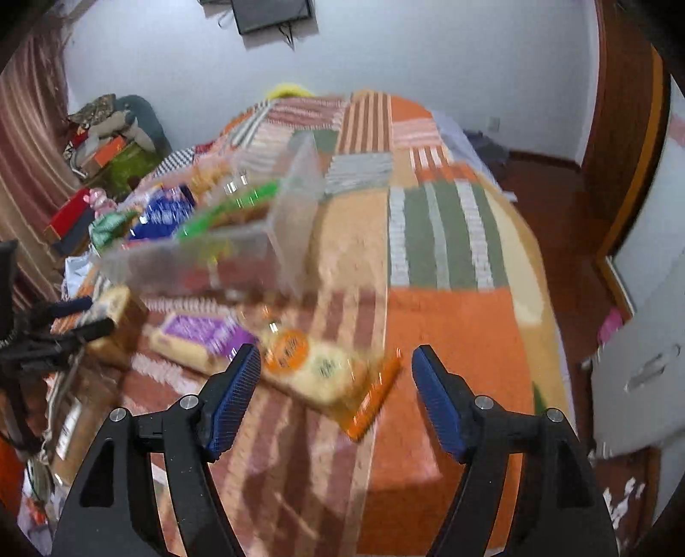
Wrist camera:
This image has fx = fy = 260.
Operator: Between the surface at column 277, row 160 and the surface at column 394, row 400, what's the distance?
Robot: 0.258 m
Operator: What is the distance between the camera and the surface at column 224, row 440?
Robot: 0.066 m
Operator: How far is the surface at column 144, row 403 from me, looking through this camera?
Robot: 0.152 m
Operator: Depth check: which is nearer the camera, the surface at column 277, row 160 or the surface at column 305, row 382?
Robot: the surface at column 305, row 382
Operator: Which one is closer up, the surface at column 394, row 400 or the surface at column 341, row 213?
Robot: the surface at column 394, row 400
Operator: In this picture, how far from the camera is the surface at column 343, row 259?
Robot: 0.217 m
